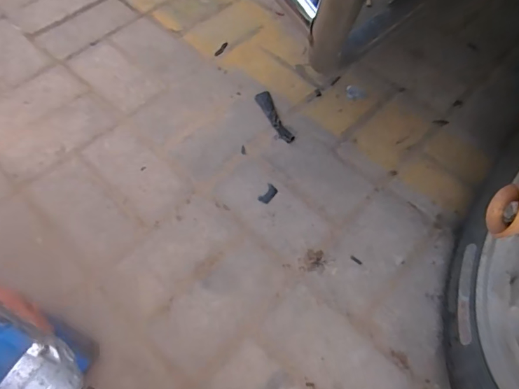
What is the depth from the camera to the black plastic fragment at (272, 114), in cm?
70.7
